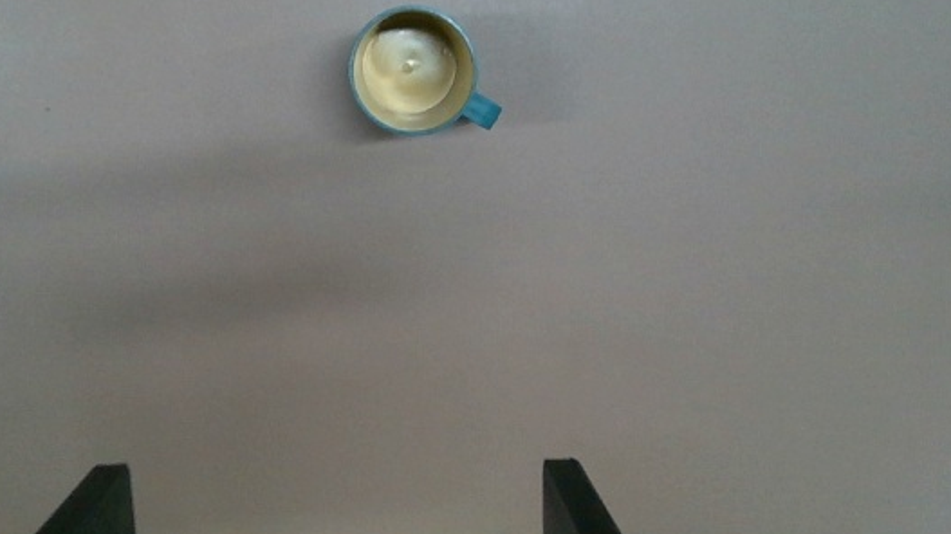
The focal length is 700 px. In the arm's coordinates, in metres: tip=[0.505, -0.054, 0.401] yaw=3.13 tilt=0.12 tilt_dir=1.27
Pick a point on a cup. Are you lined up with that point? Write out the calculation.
Cup: at (412, 69)
Going straight down, the gripper lands at: (385, 174)
Offset right in the picture ≈ 0.022 m
Offset up in the picture ≈ 0.082 m
Picture right, in the arm's axes = (cos(yaw), sin(yaw)) = (cos(3.13), sin(3.13)) = (-1.000, 0.012)
Picture up, in the arm's axes = (-sin(yaw), cos(yaw)) = (-0.012, -1.000)
Move = offset right × picture right + offset up × picture up = 0.022 × (-1.000, 0.012) + 0.082 × (-0.012, -1.000) = (-0.023, -0.082) m
Goal = tip + move = (0.505, -0.054) + (-0.023, -0.082) = (0.482, -0.136) m
Distance to move = √((-0.023)² + (-0.082)²) = 0.085 m
Lined up (within 0.02 m)? 0.085 ≥ 0.02, so no
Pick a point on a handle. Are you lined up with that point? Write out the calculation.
Handle: at (480, 110)
Going straight down, the gripper lands at: (385, 174)
Offset right in the picture ≈ 0.071 m
Offset up in the picture ≈ 0.052 m
Picture right, in the arm's axes = (cos(yaw), sin(yaw)) = (cos(3.13), sin(3.13)) = (-1.000, 0.012)
Picture up, in the arm's axes = (-sin(yaw), cos(yaw)) = (-0.012, -1.000)
Move = offset right × picture right + offset up × picture up = 0.071 × (-1.000, 0.012) + 0.052 × (-0.012, -1.000) = (-0.072, -0.051) m
Goal = tip + move = (0.505, -0.054) + (-0.072, -0.051) = (0.433, -0.105) m
Distance to move = √((-0.072)² + (-0.051)²) = 0.088 m
Lined up (within 0.02 m)? 0.088 ≥ 0.02, so no
